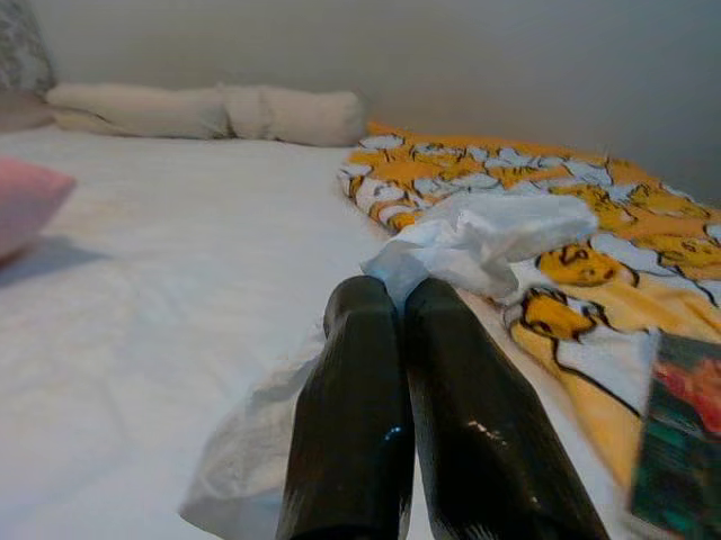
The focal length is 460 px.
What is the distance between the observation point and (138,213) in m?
0.673

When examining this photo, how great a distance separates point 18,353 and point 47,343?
2.0 cm

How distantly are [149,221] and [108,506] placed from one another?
1.522 ft

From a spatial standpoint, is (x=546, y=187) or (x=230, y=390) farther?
(x=546, y=187)

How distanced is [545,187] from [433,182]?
0.204 m

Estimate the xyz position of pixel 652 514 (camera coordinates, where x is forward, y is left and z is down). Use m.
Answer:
(0.251, -0.159, 0.136)

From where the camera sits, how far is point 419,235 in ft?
0.346

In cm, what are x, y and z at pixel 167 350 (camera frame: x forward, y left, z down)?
(38.5, 16.4, 7.2)

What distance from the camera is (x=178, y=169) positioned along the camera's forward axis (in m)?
0.890

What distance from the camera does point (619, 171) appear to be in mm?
955

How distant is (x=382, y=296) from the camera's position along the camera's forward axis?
0.085 meters

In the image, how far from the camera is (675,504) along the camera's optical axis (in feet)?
0.837

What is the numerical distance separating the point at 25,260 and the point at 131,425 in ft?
1.063

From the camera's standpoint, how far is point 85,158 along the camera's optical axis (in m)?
0.931

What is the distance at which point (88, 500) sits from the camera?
0.262m

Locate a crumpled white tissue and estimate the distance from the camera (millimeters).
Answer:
(484,243), 103 millimeters

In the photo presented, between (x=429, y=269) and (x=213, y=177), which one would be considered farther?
(x=213, y=177)

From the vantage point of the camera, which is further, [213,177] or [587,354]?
[213,177]
